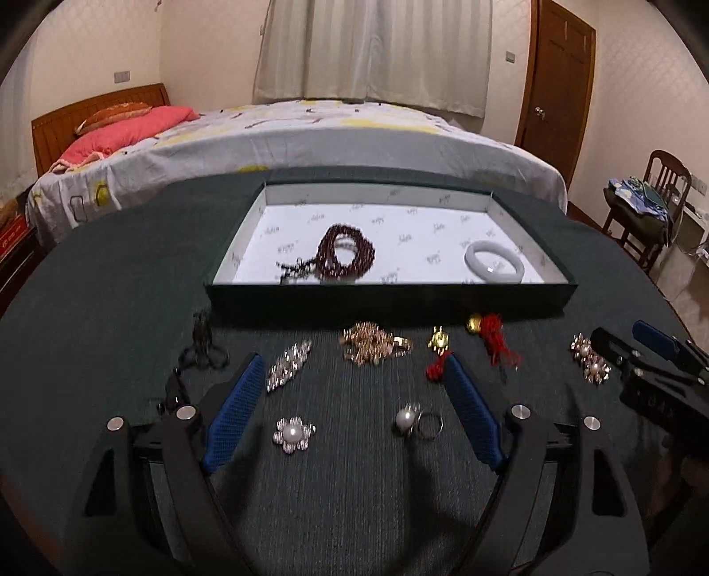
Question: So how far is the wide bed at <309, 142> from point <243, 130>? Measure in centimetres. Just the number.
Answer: 21.0

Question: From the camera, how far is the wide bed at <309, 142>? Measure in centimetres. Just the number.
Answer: 54.0

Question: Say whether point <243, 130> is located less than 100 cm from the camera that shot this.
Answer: Yep

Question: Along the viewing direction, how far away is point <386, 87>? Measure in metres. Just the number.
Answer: 1.492

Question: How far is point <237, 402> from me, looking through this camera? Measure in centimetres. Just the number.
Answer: 8.2

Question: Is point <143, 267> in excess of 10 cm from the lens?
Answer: Yep

